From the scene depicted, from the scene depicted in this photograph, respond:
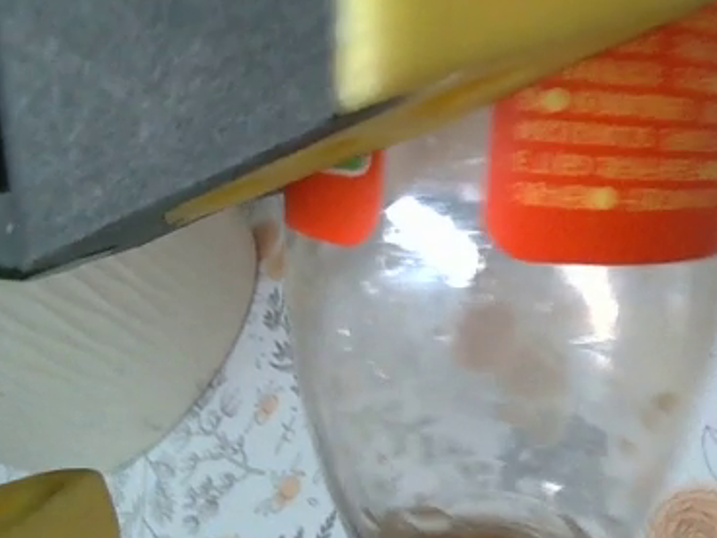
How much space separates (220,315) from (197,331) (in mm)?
18

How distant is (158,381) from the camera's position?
1.558 ft

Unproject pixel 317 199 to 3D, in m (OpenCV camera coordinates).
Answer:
(-0.005, -0.008, 0.092)

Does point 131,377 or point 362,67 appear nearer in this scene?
point 362,67

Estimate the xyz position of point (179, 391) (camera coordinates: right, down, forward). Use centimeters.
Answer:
(-10.7, 7.3, 48.5)

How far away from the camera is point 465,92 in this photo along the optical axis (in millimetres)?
59

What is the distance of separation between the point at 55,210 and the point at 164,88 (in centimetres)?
1.7

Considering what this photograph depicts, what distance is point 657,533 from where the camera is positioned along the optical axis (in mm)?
285

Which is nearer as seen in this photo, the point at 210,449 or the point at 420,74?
the point at 420,74

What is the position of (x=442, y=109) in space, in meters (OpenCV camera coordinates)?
(0.007, -0.014, 0.064)

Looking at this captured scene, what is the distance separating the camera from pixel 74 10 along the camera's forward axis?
0.064 meters

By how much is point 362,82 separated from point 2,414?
0.450 meters

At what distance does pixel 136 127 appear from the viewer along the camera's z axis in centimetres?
6.4

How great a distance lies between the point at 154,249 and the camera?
457 millimetres

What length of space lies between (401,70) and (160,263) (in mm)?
425

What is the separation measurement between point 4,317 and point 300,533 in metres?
0.185

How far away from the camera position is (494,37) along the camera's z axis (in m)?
0.052

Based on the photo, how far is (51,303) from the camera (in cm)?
42.2

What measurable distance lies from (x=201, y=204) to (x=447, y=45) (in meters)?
0.028

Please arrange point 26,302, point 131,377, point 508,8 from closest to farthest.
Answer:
point 508,8 < point 26,302 < point 131,377

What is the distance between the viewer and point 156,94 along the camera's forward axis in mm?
62

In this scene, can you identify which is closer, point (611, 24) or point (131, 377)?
point (611, 24)

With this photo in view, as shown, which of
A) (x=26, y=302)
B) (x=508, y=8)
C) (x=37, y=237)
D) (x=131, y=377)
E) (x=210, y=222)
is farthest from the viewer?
(x=210, y=222)
